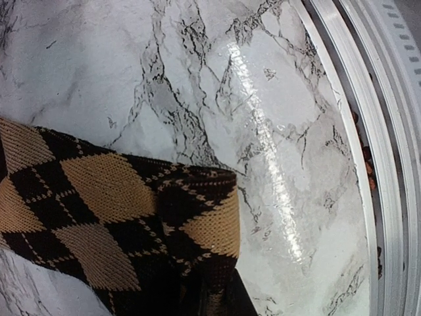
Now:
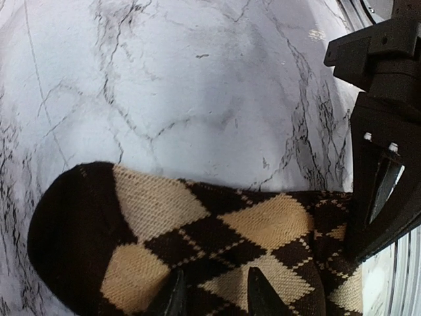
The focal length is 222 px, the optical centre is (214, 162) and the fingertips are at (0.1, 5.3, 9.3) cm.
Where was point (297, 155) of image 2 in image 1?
[150, 100]
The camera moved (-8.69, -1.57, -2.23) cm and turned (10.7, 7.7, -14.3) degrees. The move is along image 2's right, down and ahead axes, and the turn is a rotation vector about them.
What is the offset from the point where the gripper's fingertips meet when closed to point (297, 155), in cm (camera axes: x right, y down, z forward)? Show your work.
In image 1: (150, 100)
Lens distortion: small
With the camera's turn undone = (150, 100) rotated by (-10.7, -7.7, 14.3) degrees = (132, 123)
Disparity in x = 132 − 297 = -165 px
Pixels from centre = 132 − 214 = -82 px
Depth = (focal length × move right − pixels from centre × move ahead) ÷ disparity = (222 × (-8.69) − (-82) × (-2.23)) ÷ (-165) = (-1929.18 − 182.86) ÷ (-165) = -2112.04 ÷ (-165) = 12.8 cm
Right of the camera ≈ 5.0 cm
Down from the camera ≈ -0.4 cm
Offset = (right, down, depth) − fingertips = (5.0, -0.4, 12.8) − (0.1, 5.3, 9.3) = (4.9, -5.7, 3.5) cm
Between the fingers? no
